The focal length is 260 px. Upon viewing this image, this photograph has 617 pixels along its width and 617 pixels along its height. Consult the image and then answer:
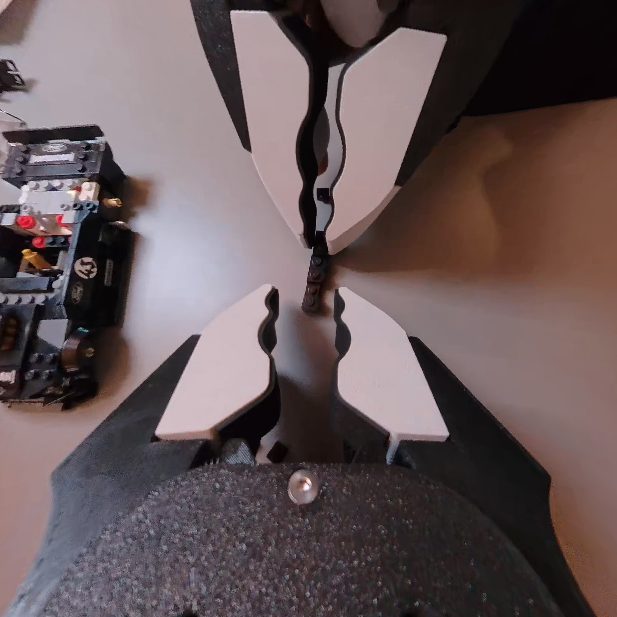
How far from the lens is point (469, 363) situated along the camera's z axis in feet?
0.463

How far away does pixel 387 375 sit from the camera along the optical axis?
0.078 meters

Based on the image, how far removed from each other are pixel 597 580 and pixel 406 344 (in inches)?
5.85

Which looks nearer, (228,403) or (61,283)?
(228,403)

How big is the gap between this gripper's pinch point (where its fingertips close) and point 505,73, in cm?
18.1

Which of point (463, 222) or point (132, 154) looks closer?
point (463, 222)

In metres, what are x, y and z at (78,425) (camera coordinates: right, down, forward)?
(-0.133, 0.068, 0.150)

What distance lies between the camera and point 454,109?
0.257 ft

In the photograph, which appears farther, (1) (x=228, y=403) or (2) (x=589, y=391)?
(2) (x=589, y=391)

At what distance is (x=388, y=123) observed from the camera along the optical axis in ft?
0.283

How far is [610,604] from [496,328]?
127mm

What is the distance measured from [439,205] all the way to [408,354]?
0.121 metres

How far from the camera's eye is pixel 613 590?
116 mm

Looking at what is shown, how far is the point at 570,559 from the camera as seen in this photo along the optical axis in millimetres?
119

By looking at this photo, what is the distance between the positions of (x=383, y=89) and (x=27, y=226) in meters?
0.206

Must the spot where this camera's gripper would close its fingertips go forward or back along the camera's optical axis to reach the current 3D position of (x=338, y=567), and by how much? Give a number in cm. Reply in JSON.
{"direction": "back", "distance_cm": 10.4}

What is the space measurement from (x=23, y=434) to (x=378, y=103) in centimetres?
24.5

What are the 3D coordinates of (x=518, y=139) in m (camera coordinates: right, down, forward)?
(0.136, -0.109, 0.167)

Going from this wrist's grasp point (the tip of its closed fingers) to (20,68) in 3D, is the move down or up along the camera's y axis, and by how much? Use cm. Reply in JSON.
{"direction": "up", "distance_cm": 19.3}

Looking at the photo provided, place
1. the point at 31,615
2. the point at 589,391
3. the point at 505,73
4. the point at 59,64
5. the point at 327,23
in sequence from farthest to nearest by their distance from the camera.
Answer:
the point at 59,64, the point at 505,73, the point at 589,391, the point at 327,23, the point at 31,615

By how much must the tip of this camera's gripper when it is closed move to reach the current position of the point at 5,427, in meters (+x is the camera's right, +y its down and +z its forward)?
(-0.178, 0.080, 0.010)

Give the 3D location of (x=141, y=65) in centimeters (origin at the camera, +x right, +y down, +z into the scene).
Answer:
(-13.5, -19.7, 20.9)

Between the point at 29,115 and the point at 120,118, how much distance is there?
8.0cm

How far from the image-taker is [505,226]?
0.511 feet

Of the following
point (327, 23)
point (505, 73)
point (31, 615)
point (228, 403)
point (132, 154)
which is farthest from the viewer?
point (132, 154)

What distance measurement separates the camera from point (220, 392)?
0.072m

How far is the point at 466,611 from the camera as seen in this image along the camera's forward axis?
3.6 centimetres
